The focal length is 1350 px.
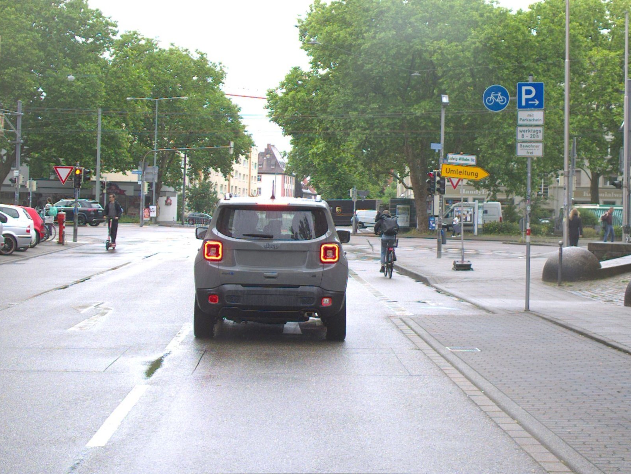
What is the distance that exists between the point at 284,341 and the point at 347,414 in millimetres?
5226

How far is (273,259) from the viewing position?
49.6ft

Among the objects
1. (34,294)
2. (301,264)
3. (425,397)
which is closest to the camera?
(425,397)

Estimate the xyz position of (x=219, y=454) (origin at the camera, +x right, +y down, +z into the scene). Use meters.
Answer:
(-0.59, 1.33, 8.37)

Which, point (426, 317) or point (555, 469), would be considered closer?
point (555, 469)

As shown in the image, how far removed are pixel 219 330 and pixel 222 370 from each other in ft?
9.11

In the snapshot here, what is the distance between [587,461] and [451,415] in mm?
1909

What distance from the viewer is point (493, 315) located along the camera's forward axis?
20556 millimetres

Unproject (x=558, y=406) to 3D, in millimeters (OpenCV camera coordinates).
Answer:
(1884, 1304, 10521)

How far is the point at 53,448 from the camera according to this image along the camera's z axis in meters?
8.44

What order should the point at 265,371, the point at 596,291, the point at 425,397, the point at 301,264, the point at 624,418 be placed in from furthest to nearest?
1. the point at 596,291
2. the point at 301,264
3. the point at 265,371
4. the point at 425,397
5. the point at 624,418

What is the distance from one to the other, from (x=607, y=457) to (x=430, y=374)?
439cm

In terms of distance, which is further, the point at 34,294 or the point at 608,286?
the point at 608,286

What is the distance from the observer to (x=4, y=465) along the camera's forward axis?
309 inches

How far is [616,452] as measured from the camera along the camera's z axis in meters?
8.50

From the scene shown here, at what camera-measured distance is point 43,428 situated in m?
9.13

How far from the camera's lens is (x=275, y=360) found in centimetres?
1341

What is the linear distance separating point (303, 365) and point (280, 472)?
5.42 m

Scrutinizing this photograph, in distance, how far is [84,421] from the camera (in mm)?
9649

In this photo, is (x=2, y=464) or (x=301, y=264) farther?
(x=301, y=264)

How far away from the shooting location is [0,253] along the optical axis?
3782 centimetres

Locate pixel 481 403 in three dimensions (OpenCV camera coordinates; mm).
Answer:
(1326, 1319, 10794)

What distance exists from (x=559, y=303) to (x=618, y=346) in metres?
7.66
